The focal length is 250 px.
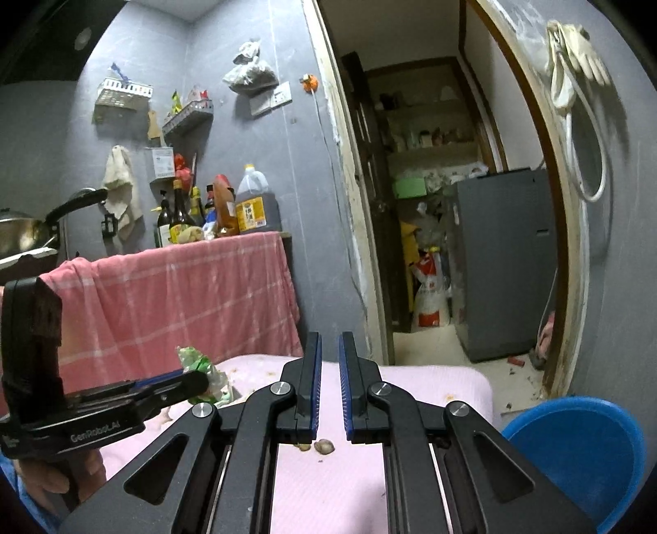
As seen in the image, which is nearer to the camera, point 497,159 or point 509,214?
point 509,214

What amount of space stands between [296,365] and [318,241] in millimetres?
702

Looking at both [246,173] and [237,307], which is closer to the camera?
[237,307]

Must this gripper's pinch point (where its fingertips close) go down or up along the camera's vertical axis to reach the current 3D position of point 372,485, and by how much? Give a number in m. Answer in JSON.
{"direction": "down", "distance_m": 0.138}

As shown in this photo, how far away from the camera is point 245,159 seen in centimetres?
82.3

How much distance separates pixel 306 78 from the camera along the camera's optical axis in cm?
65.4

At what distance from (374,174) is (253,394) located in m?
1.573

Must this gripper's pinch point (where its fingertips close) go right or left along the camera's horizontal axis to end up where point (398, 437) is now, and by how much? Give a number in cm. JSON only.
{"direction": "right", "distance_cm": 1.8}

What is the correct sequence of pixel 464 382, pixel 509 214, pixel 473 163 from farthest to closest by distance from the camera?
pixel 473 163
pixel 509 214
pixel 464 382

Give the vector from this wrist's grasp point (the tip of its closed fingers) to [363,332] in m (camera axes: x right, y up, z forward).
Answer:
(0.119, -0.154, 0.662)

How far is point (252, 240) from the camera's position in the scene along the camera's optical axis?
0.624m

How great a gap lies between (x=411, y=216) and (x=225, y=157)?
1222 millimetres

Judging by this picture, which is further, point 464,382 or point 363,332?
point 363,332

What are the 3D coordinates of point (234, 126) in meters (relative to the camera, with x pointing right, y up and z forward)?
(-0.355, 0.570, 0.814)

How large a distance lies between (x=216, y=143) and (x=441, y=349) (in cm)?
149.3

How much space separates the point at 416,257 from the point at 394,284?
23.9 centimetres

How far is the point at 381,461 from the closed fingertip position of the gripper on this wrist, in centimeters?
15.0

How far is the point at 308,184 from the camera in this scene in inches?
29.81

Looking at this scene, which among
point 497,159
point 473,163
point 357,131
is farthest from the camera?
point 473,163

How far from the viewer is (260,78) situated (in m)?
0.672

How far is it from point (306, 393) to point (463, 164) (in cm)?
205.1

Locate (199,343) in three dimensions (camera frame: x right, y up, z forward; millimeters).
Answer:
(-254, -140, 449)

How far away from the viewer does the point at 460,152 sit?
62.19 inches

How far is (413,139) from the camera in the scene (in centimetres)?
170.0

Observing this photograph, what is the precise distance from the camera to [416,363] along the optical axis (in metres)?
1.184

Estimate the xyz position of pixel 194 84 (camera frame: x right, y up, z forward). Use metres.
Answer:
(-0.654, 0.940, 0.857)

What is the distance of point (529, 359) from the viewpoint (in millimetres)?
859
